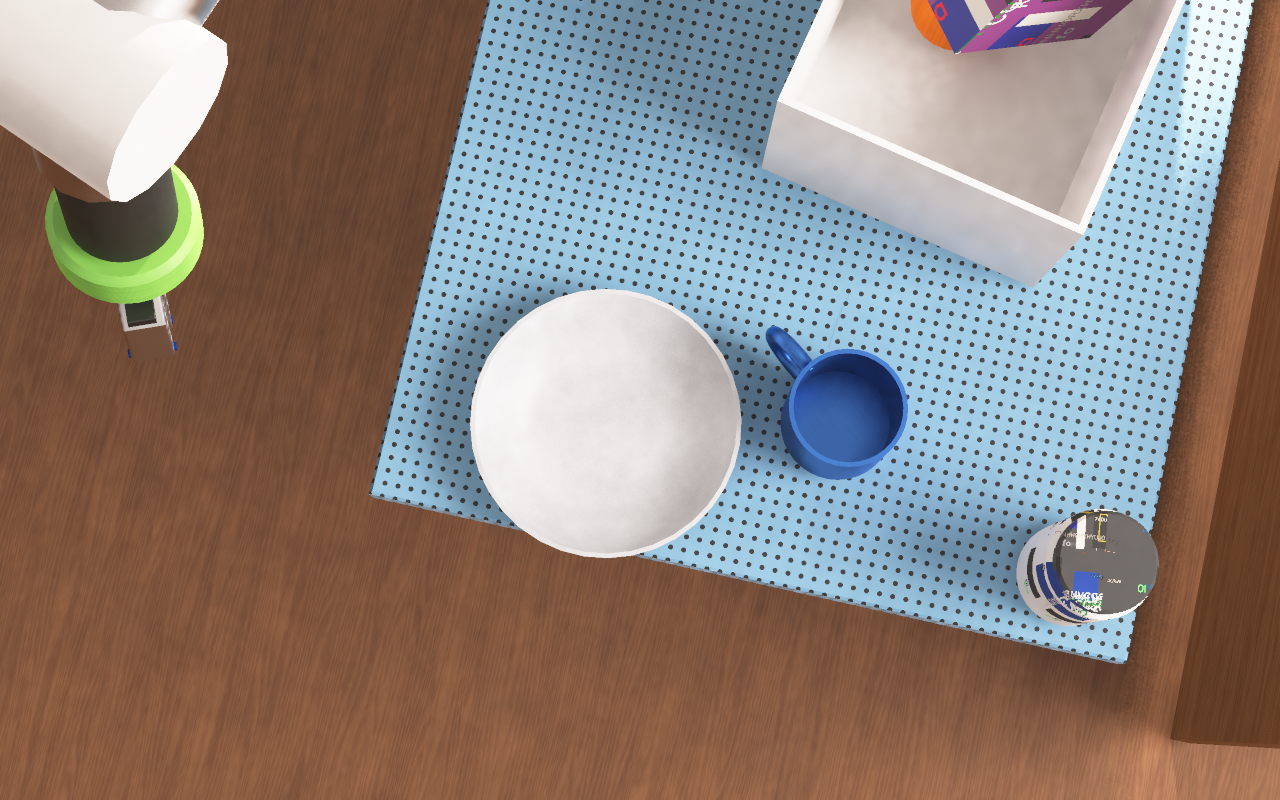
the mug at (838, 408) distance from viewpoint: 4.9 feet.
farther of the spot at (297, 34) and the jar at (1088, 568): The spot at (297, 34).
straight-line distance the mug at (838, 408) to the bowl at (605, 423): 0.5 feet.
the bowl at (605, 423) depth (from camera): 4.9 feet.
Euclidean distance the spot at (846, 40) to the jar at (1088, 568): 1.3 feet.
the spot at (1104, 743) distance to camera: 7.5 feet.
